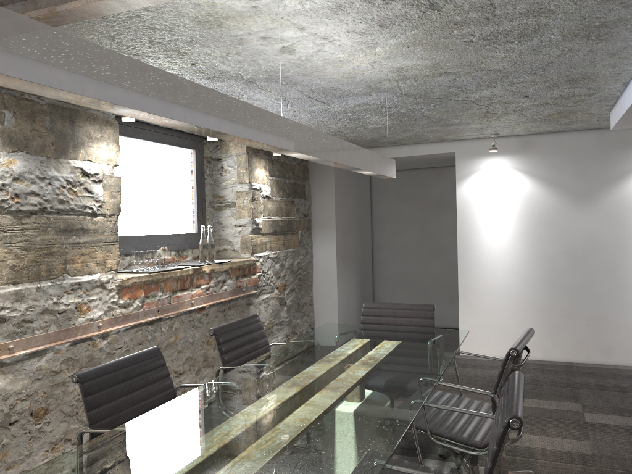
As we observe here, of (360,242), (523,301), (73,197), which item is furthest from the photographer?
(360,242)

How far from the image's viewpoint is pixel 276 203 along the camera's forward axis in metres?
5.25

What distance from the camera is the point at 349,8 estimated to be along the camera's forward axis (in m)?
2.00

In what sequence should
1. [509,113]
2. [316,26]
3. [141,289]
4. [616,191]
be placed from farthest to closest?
[616,191] → [509,113] → [141,289] → [316,26]

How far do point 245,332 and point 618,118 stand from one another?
2905 mm

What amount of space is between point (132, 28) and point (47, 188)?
109cm

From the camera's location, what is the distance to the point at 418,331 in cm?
323

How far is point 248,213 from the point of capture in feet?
15.9

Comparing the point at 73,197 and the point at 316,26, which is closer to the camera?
the point at 316,26

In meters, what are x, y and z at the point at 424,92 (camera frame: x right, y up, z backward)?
(0.67, 0.89, -3.37)

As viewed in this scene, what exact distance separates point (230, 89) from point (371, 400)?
1.97 metres

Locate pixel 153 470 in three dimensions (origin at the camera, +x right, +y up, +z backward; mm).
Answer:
(-438, -632, -1480)

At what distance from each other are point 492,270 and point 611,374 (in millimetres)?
1351

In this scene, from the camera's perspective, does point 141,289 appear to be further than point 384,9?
Yes

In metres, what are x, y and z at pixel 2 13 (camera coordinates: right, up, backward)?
(-0.52, 0.37, -0.91)

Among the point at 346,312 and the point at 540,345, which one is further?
the point at 346,312

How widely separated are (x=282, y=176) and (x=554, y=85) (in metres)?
2.78

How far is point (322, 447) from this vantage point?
63.0 inches

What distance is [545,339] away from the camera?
5.19 meters

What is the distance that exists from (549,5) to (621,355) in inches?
156

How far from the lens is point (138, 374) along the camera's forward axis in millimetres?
2270

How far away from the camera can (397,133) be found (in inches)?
193

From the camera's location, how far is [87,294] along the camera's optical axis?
3053mm
